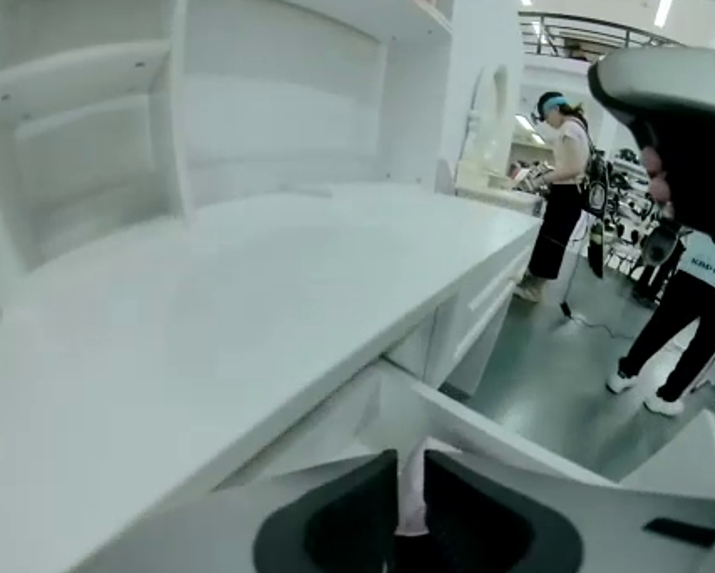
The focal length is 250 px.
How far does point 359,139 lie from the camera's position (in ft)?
2.729

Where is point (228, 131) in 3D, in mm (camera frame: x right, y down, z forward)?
(-313, -371, 557)

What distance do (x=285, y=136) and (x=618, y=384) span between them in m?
1.830

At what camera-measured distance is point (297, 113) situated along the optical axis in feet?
2.153

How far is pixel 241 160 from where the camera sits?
0.608 meters

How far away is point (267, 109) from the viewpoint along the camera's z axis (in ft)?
1.964

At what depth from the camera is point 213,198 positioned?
58.4 centimetres

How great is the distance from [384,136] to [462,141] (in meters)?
0.702

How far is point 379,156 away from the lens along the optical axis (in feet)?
2.879

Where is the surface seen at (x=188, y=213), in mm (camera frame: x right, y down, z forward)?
(-263, -118, 371)

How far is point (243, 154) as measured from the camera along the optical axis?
60.6cm

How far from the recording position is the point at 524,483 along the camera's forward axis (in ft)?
0.173

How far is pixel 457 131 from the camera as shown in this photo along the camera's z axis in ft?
3.945

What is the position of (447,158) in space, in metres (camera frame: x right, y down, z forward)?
(0.447, -0.689, 1.229)
